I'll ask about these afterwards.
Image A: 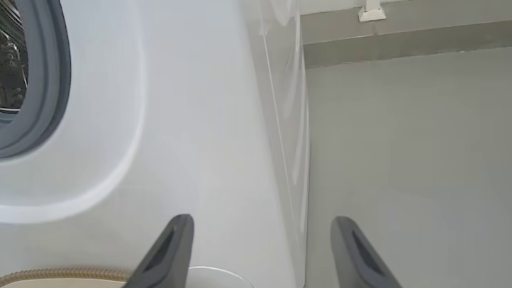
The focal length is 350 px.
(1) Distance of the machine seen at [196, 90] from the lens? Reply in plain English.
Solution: From the viewpoint of this photo, the machine seen at [196, 90] is 24.3 cm away.
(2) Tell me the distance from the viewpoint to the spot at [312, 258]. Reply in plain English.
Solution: The camera is separated from the spot at [312, 258] by 50.3 cm.
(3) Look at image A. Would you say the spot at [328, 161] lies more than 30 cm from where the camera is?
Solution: Yes
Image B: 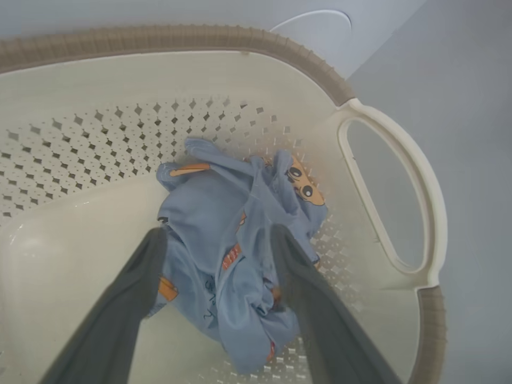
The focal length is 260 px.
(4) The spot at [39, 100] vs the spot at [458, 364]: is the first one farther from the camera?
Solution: No
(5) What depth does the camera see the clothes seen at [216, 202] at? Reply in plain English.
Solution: The scene depth at the clothes seen at [216, 202] is 18.3 cm.
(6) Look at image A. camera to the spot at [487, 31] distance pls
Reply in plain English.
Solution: The z-distance from the camera to the spot at [487, 31] is 86.4 cm.
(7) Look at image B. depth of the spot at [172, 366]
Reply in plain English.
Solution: Relative to the camera, the spot at [172, 366] sits at a depth of 21.1 cm.
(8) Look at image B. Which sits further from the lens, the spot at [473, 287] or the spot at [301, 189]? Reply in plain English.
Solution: Between the spot at [301, 189] and the spot at [473, 287], the greater distance from the camera belongs to the spot at [473, 287].
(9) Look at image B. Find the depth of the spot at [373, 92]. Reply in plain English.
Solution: The distance from the camera to the spot at [373, 92] is 35.9 cm.
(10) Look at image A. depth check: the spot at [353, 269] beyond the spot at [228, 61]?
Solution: No
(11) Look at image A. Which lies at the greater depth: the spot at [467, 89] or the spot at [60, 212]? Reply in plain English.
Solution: Depth comparison of the spot at [467, 89] and the spot at [60, 212]: the farther is the spot at [467, 89].
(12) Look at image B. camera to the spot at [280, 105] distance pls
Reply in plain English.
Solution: The spot at [280, 105] has a depth from the camera of 17.1 cm.
